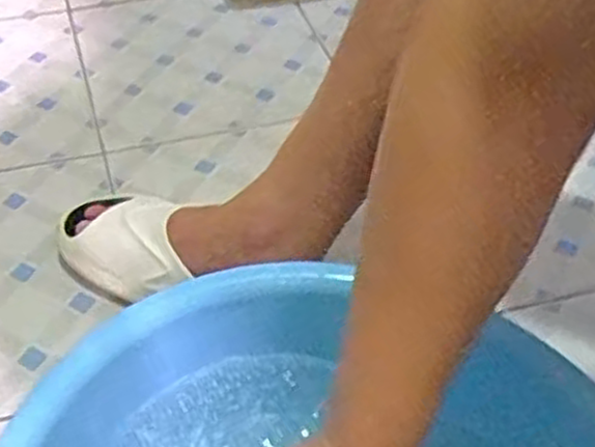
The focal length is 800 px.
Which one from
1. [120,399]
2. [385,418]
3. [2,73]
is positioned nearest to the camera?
[385,418]

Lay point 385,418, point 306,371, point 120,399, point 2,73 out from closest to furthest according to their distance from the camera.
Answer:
point 385,418 → point 120,399 → point 306,371 → point 2,73

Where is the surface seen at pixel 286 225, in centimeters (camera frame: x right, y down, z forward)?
(-1.0, 0.1, 61.1)

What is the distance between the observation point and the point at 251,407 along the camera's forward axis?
567 mm

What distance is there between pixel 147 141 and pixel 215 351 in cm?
37.0

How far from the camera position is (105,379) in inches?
19.73

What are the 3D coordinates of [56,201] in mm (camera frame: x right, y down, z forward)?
(-244, -22, 781)

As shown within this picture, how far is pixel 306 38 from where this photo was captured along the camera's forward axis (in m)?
1.017

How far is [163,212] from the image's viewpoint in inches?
27.25

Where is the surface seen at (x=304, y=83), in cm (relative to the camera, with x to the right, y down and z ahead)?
(0.6, -16.4, 93.5)

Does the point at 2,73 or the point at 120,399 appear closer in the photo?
the point at 120,399

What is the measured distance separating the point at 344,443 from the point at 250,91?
0.589m

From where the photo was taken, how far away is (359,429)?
0.418m

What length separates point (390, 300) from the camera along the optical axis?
406 millimetres

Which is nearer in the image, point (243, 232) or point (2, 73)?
point (243, 232)

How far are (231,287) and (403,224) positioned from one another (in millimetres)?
181

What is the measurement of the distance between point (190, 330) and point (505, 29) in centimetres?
29.1

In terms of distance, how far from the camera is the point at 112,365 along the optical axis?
503 mm

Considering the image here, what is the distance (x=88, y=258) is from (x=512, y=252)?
0.394 metres

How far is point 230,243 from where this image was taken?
625mm

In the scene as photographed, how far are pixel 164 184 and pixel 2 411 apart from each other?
0.298 m

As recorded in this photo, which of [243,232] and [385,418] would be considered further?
[243,232]

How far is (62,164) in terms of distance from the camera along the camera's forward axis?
821 mm
